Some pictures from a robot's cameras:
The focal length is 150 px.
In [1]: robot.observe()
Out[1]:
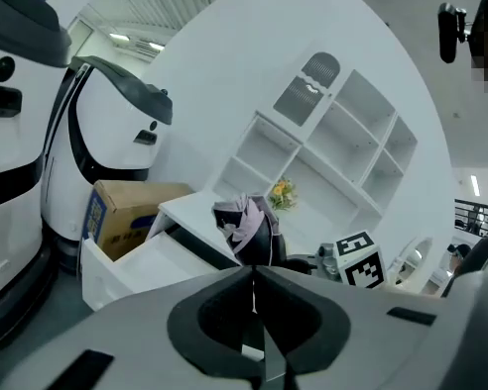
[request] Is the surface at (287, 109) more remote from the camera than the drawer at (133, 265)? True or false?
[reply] true
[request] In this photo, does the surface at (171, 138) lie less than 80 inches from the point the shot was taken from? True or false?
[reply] true
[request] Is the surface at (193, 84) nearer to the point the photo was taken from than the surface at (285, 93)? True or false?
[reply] false
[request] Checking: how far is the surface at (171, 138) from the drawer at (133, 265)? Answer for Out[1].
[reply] 38.3 inches
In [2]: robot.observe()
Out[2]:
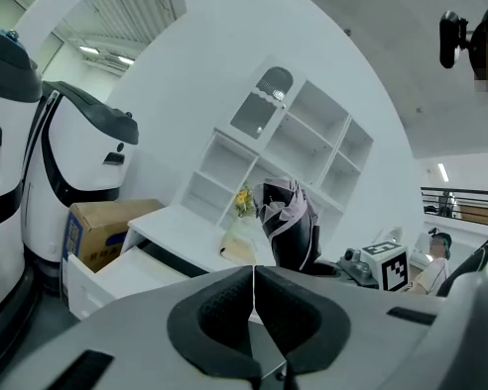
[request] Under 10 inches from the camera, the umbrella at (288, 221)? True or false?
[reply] true
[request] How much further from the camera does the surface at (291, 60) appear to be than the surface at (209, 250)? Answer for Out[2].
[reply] 17.6 inches
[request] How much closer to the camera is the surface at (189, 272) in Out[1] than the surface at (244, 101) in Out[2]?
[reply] 11.5 inches
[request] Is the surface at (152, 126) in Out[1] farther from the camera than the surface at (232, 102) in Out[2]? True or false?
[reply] false
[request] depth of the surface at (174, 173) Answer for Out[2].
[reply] 42.5 inches
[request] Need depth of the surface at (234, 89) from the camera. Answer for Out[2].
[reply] 41.9 inches
